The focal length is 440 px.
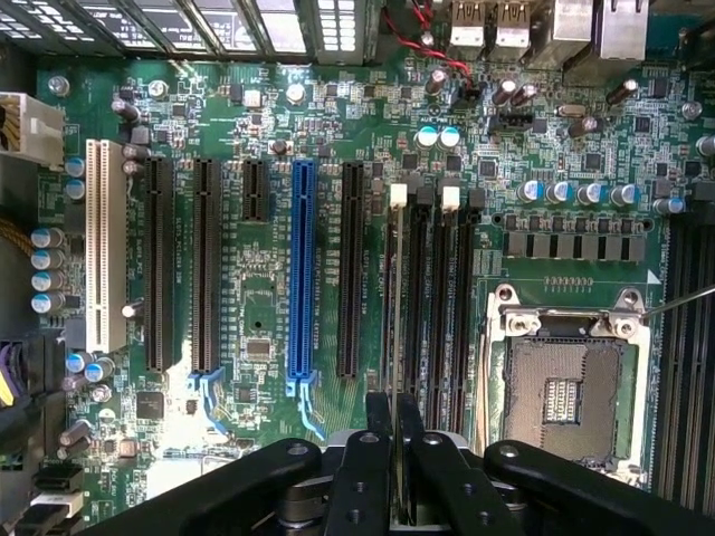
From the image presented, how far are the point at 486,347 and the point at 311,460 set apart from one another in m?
0.114

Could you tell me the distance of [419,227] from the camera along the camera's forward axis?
0.185 meters

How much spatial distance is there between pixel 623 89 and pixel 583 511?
16.5cm

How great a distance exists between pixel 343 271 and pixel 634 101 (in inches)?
5.73

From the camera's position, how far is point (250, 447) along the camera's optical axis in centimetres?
19.5

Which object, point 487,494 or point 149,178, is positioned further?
point 149,178

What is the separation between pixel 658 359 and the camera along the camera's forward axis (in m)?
0.195

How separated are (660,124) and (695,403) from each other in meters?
0.124

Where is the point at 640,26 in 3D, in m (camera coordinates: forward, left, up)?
(0.158, -0.103, 0.090)

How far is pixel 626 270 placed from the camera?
0.629ft

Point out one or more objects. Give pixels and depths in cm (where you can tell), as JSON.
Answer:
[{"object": "motherboard", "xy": [268, 336], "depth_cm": 19.3}, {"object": "ram", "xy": [398, 325]}, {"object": "empty CPU socket", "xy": [565, 386], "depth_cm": 19.3}]

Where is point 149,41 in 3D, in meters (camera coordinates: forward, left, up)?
(0.173, 0.083, 0.092)

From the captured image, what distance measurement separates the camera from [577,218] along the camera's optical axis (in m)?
0.189

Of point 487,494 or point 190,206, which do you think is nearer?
point 487,494

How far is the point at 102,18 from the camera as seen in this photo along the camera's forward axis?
156 mm

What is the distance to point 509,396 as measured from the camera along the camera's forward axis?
0.634 feet

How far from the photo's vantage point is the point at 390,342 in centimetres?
19.2
